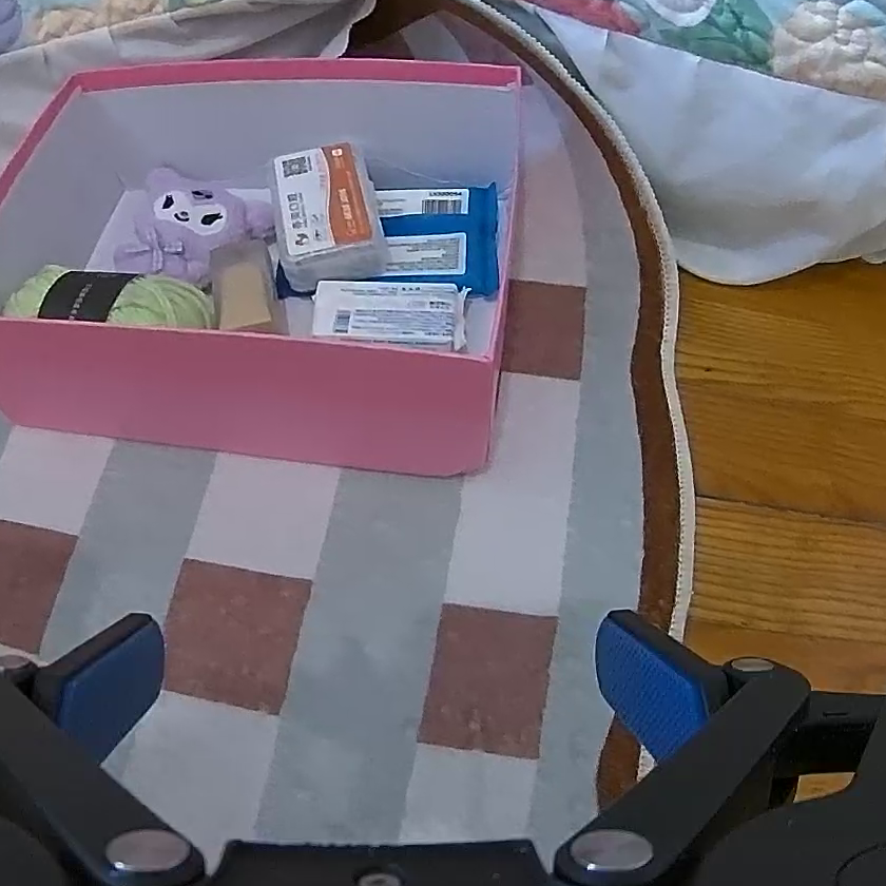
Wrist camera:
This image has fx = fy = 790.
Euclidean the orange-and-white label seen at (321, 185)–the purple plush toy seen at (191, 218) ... 80 mm
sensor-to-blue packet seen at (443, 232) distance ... 446 mm
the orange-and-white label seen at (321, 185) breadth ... 52 mm
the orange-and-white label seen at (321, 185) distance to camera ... 435 mm
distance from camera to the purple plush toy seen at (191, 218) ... 447 mm
